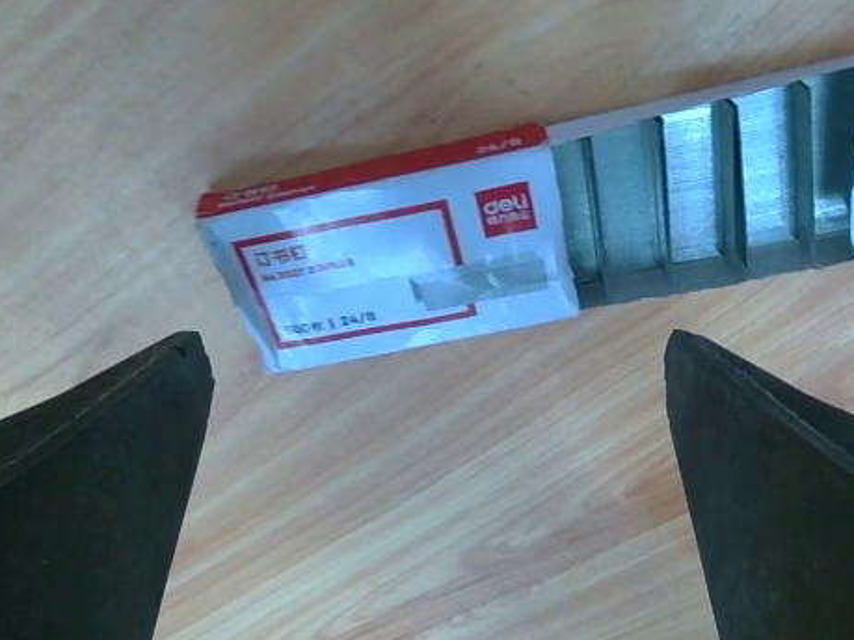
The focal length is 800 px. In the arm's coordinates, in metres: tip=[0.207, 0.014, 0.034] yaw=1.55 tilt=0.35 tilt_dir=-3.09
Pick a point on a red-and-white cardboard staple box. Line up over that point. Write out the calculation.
Red-and-white cardboard staple box: pixel (400, 252)
Spot straight below the gripper: (409, 312)
Error right in the picture ≈ -0.001 m
Error up in the picture ≈ 0.014 m
Picture right, in the arm's axes = (cos(yaw), sin(yaw)) = (cos(1.55), sin(1.55)) = (0.021, 1.000)
Picture up, in the arm's axes = (-sin(yaw), cos(yaw)) = (-1.000, 0.021)
Move = error right * picture right + error up * picture up = -0.001 * (0.021, 1.000) + 0.014 * (-1.000, 0.021) = (-0.014, -0.001) m
New position = tip + move = (0.207, 0.014) + (-0.014, -0.001) = (0.193, 0.013) m
Length of the move = sqrt((-0.014)^2 + (-0.001)^2) = 0.014 m
Already lined up (within 0.02 m)? 0.014 < 0.02, so yes
